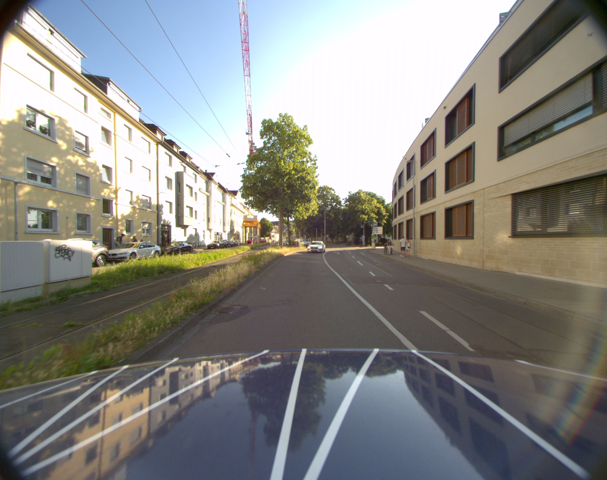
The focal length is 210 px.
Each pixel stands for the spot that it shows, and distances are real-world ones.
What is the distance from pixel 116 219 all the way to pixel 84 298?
1761cm

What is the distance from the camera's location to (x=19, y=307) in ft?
15.8

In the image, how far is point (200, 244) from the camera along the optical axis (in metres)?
39.0

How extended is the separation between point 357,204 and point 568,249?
50.8 metres

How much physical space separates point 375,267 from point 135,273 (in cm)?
1471

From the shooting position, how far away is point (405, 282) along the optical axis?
10583mm

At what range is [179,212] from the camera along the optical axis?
30.5 meters

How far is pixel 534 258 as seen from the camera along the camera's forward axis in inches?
315

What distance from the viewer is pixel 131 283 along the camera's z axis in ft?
25.8

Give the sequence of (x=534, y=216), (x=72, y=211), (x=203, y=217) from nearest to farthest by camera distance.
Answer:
(x=534, y=216) < (x=72, y=211) < (x=203, y=217)

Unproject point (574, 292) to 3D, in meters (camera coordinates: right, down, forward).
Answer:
(8.60, 1.60, 6.79)

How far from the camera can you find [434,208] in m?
15.5

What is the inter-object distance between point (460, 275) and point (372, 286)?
6634 mm

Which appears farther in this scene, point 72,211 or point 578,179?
point 72,211

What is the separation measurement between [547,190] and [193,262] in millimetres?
16136

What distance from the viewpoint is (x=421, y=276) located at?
39.1 feet

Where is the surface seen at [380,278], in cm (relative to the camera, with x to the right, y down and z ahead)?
(407, 193, 1145)

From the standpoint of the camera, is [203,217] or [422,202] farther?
[203,217]

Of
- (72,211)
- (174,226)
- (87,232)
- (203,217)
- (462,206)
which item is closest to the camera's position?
(462,206)

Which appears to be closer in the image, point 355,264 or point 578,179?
point 578,179

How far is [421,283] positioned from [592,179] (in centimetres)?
634

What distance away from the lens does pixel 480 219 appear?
34.5ft

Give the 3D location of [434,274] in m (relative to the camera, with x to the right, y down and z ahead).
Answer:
(7.63, 1.88, 12.52)
